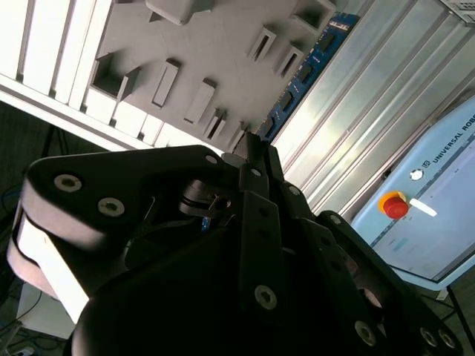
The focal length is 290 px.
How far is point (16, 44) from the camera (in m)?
0.34
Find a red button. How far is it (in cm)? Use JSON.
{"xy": [396, 208], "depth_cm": 38.3}
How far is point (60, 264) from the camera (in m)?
0.07
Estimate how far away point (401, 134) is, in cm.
38.7
